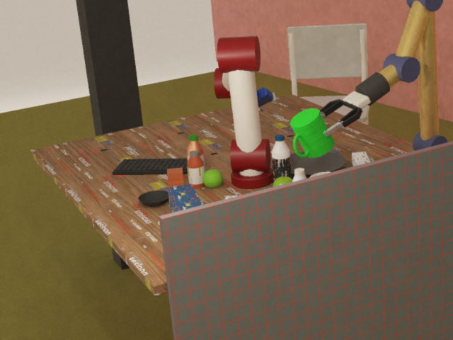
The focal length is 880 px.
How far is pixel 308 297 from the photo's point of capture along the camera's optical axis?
2258 mm

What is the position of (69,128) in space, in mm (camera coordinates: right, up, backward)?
(-1125, 297, -6287)

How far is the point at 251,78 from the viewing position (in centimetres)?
269.4

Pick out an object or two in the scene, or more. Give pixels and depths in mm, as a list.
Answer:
- bottle (195, 170): 2847 mm
- mug (311, 134): 2412 mm

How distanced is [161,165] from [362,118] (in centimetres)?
160.8

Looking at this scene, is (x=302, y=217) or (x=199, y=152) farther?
(x=199, y=152)

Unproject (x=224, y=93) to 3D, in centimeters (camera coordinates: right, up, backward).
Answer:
(-0.6, 26.5, -302.3)

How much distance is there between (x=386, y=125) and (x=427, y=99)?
3.12 metres

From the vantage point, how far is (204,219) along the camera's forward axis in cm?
206.3

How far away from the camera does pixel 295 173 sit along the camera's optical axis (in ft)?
8.63

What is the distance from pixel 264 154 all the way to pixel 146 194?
39.8cm

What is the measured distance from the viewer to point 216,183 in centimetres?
283.1

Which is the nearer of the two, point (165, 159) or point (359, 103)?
point (359, 103)

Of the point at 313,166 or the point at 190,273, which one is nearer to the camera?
the point at 190,273

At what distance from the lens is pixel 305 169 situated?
2937mm

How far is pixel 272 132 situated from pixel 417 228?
1.11m

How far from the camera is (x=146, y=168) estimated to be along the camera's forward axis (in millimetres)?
3052

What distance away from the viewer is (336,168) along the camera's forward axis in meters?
2.89
